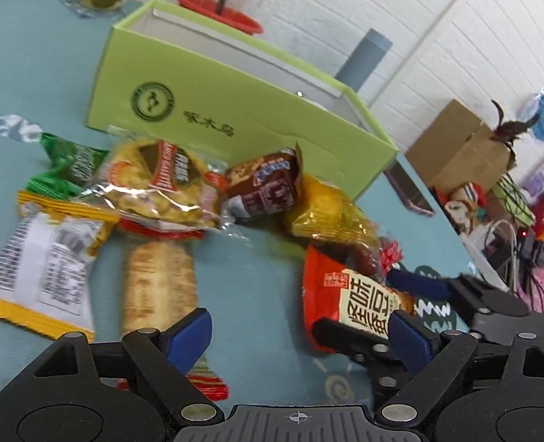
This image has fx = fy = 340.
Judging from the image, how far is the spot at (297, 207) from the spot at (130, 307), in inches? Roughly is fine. 6
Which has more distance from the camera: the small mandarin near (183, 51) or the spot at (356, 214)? not visible
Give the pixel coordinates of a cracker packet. (159, 285)
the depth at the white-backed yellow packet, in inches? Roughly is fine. 5
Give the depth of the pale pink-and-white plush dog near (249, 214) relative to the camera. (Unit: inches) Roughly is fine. not found
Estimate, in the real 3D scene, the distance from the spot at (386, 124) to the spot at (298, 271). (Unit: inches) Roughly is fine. 31
